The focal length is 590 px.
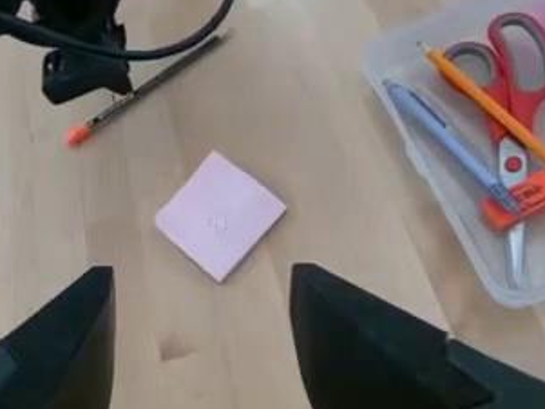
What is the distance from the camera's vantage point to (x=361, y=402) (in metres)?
0.082

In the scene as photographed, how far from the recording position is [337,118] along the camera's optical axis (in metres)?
0.473

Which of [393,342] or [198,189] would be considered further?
[198,189]

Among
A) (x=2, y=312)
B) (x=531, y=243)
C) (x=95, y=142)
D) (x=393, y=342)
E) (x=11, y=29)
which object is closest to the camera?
(x=393, y=342)

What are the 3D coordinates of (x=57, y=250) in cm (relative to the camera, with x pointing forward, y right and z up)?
(46.5, -18.0, -3.9)

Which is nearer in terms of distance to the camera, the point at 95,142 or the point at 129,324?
the point at 129,324

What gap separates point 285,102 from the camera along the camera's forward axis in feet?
1.611

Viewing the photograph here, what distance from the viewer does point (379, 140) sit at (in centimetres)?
45.8

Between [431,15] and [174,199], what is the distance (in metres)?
0.241

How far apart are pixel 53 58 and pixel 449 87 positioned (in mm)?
290

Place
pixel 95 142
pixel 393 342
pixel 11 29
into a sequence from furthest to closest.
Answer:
pixel 95 142 → pixel 11 29 → pixel 393 342

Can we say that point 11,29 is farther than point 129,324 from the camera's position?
No

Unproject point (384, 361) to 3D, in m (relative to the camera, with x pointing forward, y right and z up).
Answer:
(0.076, 0.013, -0.019)

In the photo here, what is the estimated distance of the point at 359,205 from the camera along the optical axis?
1.428 ft

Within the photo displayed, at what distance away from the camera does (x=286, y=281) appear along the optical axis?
1.370 ft

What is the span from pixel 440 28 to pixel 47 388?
1.537ft

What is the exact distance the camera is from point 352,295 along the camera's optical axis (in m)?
0.093

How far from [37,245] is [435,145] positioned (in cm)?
32.4

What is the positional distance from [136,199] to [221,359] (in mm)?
153

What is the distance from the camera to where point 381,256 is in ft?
1.362

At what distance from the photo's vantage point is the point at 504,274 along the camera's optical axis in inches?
15.53

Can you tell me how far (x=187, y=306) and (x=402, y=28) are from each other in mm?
268

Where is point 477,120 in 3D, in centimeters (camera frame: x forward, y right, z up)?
(44.8, 14.1, 6.0)
